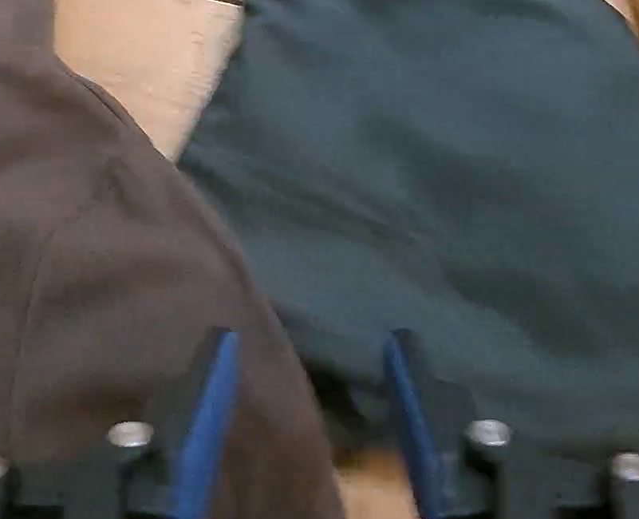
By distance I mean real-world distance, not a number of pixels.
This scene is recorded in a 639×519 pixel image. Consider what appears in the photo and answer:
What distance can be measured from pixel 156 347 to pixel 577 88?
0.741 feet

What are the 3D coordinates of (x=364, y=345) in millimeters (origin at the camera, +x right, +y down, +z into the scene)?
(16, 32, 179)

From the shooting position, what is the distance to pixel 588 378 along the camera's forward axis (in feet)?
0.579

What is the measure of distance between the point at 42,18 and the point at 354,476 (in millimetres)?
275

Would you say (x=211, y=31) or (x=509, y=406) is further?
(x=211, y=31)

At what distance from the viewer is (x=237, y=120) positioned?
0.677ft

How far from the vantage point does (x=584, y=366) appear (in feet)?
0.583

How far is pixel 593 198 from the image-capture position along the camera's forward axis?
19.7 cm

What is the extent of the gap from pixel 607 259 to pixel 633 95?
0.097m

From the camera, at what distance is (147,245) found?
0.176 meters

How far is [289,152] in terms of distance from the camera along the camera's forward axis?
0.673ft

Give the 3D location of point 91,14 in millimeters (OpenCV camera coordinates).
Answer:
(-132, -139, 236)

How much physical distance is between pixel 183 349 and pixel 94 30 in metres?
0.189

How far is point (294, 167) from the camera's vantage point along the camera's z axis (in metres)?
0.203

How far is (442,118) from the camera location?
21.2cm

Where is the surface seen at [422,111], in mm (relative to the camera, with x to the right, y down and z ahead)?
(47, -66, 213)

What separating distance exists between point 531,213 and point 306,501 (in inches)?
5.78

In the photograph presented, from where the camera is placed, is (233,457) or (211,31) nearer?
(233,457)

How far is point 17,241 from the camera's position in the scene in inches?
6.69

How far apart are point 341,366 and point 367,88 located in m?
0.124
